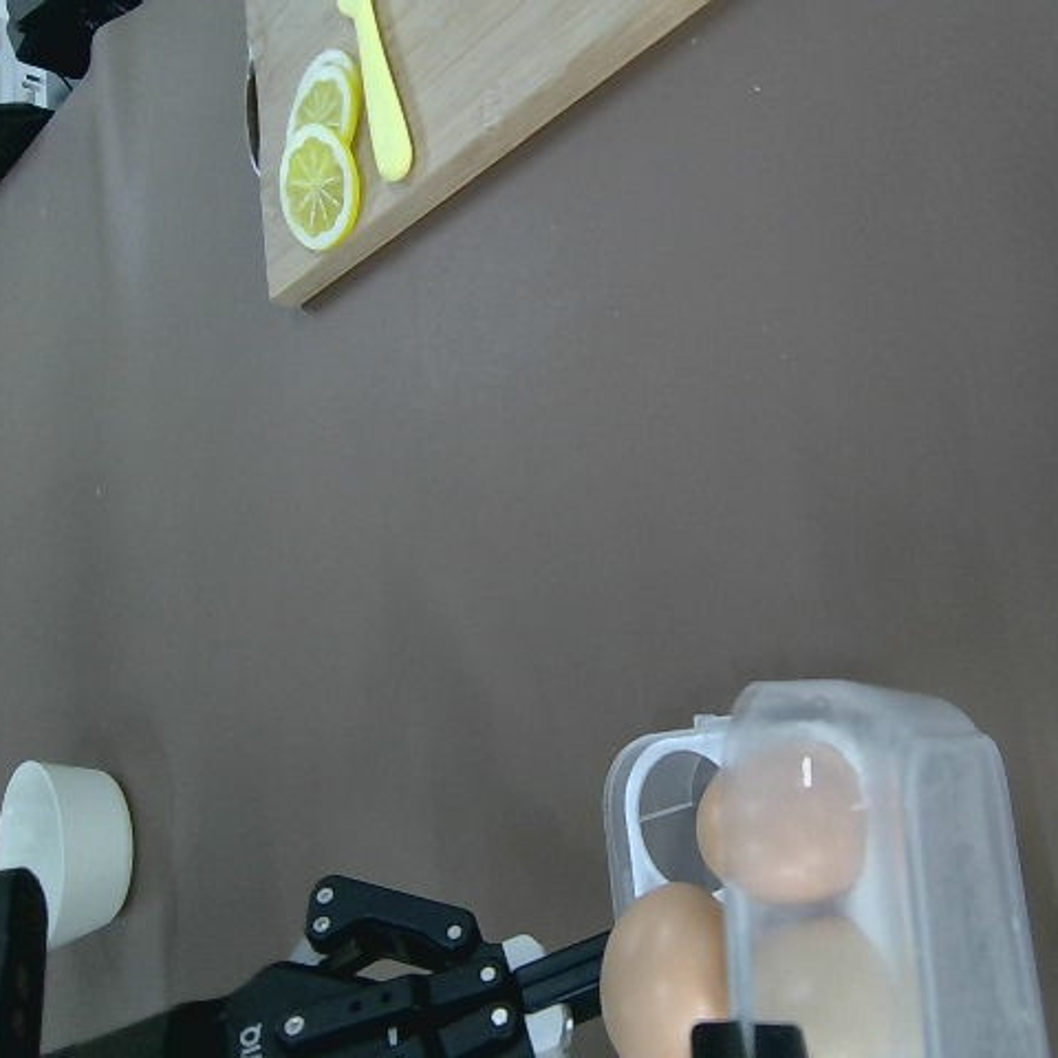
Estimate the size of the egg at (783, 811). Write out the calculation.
Actual size ≈ 3.8 cm
Endpoints: (783, 743), (783, 902)
Size in the image = 902 − 743 = 159 px
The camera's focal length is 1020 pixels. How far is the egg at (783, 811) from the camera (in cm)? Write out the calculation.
Depth = focal length × actual size / size in the image = 1020 × 3.8 / 159 = 24.4 cm
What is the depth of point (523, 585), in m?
0.413
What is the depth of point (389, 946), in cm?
32.5
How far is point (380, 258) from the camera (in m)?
0.498
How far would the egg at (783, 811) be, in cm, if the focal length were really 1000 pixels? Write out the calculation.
Depth = focal length × actual size / size in the image = 1000 × 3.8 / 159 = 23.9 cm
